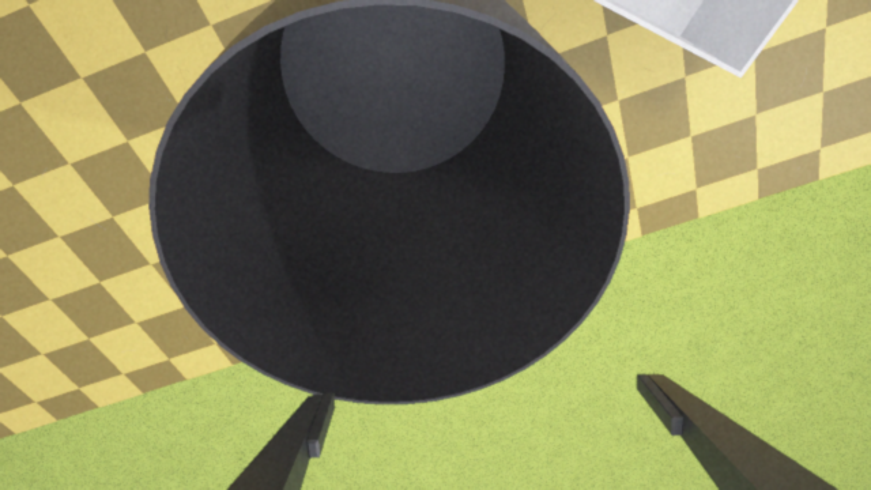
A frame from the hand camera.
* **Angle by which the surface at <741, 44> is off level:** 90 deg
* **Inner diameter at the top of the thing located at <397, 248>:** 121 mm
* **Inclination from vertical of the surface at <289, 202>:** 3 deg
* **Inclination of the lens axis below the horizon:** 56 deg
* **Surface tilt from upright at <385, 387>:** 0 deg
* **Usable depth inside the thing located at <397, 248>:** 152 mm
